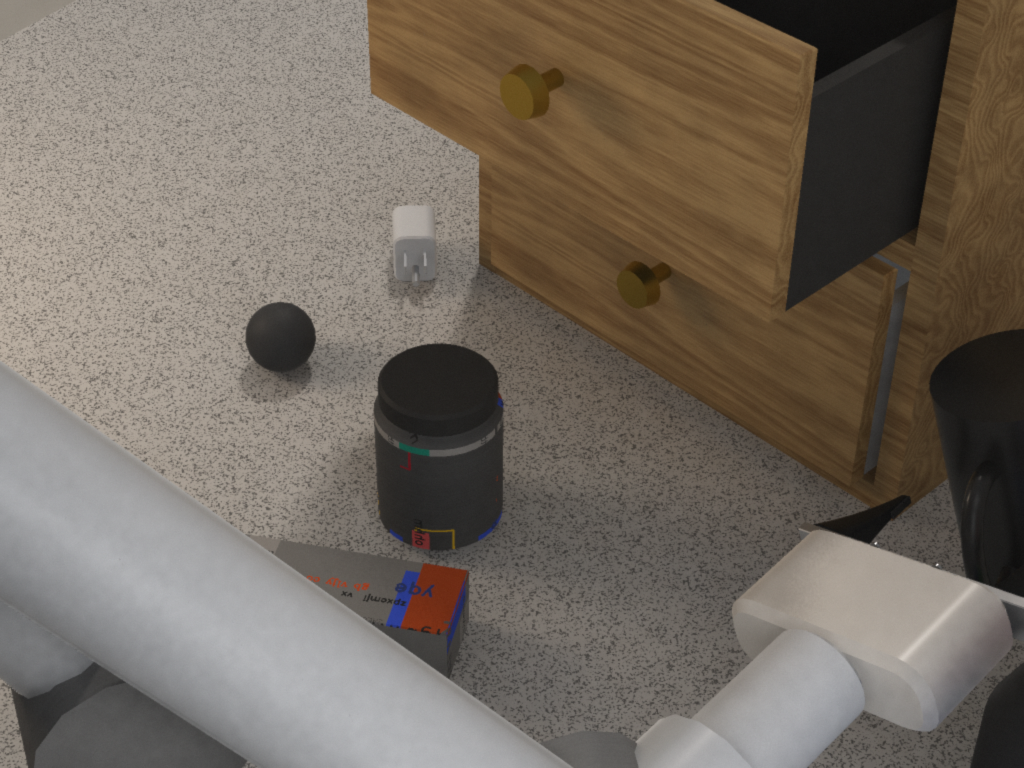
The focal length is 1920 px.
Q: Which one is closer up, the jar at (439, 446) or the mug at (984, 449)?
A: the mug
Q: Give me the range from the camera to the ball at (280, 337).
A: 114.6 cm
Q: Camera-to-point at (439, 633) range?
A: 95.7 cm
Q: how far between the point at (539, 164) and the mug at (984, 449)
A: 27.8 cm
Q: For the point at (415, 644) and the charger at (414, 243), which is farther from the camera?
A: the charger at (414, 243)
Q: What distance separates the ball at (280, 337) from the point at (415, 644)?
A: 25.7 cm
